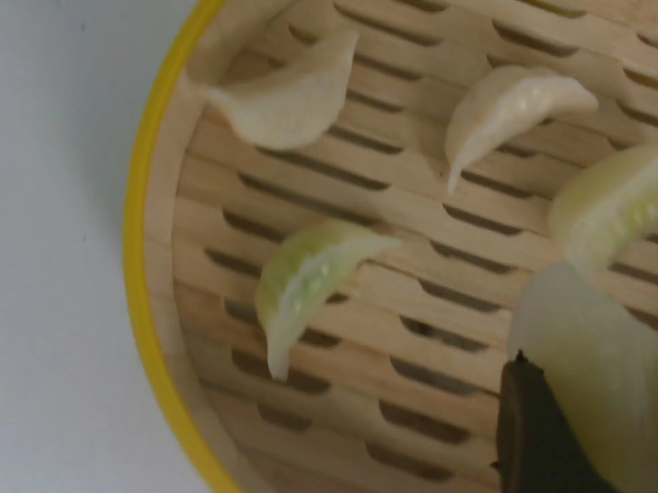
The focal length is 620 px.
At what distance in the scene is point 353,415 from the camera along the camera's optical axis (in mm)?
214

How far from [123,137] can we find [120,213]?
33mm

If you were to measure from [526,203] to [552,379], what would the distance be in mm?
127

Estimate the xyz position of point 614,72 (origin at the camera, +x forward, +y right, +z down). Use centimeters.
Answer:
(23.1, 10.7, -6.5)

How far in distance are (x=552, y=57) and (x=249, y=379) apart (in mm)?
164

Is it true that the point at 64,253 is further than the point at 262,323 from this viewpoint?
Yes

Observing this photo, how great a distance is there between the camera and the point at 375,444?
0.694ft

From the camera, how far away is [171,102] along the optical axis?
0.212 m

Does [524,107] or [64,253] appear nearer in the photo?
[524,107]

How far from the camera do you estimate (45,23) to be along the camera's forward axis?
274mm

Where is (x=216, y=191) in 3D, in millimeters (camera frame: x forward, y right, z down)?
(226, -40, -20)

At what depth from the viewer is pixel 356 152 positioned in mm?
232

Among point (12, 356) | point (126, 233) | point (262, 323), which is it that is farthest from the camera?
point (12, 356)

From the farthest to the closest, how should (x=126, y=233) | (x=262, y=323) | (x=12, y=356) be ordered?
1. (x=12, y=356)
2. (x=262, y=323)
3. (x=126, y=233)

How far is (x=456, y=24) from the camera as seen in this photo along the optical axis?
238 mm

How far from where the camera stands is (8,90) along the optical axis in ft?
0.887

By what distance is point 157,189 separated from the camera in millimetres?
209

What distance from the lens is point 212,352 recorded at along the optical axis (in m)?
0.216

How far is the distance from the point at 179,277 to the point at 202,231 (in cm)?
1.8

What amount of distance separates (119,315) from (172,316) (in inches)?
2.21

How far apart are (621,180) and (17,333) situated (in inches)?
9.40

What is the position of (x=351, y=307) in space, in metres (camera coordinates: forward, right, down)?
(0.223, 0.008, 0.022)

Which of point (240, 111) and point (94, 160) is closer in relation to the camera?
point (240, 111)
